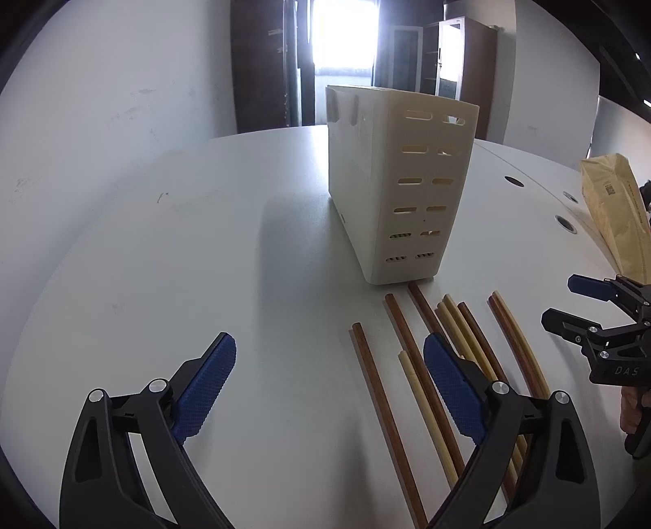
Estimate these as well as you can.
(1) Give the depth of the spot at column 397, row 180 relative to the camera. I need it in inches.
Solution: Around 6.2 in.
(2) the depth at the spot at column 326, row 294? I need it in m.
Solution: Estimated at 0.226 m.
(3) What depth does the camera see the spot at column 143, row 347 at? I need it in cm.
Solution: The spot at column 143, row 347 sits about 17.5 cm away.
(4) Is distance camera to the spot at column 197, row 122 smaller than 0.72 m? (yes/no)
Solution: No
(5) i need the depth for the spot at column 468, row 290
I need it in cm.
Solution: Close to 22.5 cm.
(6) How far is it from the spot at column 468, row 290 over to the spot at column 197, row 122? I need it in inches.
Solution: Close to 58.2 in.
